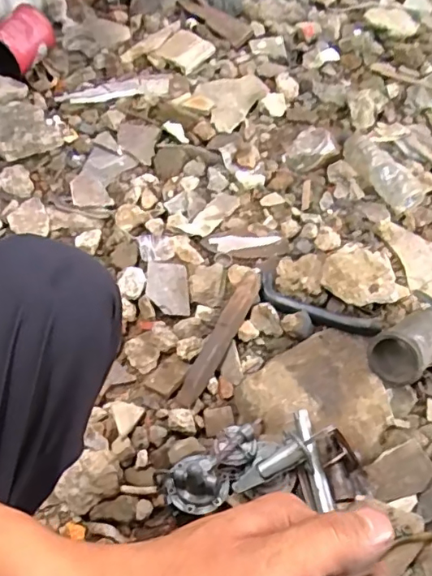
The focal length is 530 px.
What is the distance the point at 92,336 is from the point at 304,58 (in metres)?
0.951

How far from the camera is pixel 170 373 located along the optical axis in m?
0.772

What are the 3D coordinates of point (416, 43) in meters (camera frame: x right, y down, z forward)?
(0.425, -0.512, 1.182)

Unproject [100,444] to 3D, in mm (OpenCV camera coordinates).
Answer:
(-152, 207, 689)

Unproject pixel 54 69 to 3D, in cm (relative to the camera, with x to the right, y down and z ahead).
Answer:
(-31.4, -42.1, 109.0)

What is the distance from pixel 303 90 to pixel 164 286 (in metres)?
0.520

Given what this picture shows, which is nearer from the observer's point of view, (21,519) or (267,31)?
(21,519)

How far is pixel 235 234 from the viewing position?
91.3 cm

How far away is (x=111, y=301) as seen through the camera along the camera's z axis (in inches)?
14.72

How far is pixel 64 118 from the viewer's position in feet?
3.359

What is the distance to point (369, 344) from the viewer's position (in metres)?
0.765

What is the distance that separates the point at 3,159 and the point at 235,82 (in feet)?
1.516

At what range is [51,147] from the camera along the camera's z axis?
97.0cm

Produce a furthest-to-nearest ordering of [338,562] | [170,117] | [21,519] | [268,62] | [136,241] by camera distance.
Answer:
[268,62]
[170,117]
[136,241]
[21,519]
[338,562]

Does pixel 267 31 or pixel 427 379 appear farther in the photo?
pixel 267 31

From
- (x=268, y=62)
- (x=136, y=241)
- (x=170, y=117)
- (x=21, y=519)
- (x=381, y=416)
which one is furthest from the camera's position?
(x=268, y=62)

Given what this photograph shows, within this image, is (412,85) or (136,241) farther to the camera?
(412,85)

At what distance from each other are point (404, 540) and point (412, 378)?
0.214 m

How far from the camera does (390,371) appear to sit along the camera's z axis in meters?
0.760

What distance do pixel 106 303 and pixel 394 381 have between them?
0.518 meters

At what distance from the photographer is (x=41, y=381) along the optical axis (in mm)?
345

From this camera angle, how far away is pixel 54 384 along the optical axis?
1.154ft

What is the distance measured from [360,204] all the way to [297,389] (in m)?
0.390
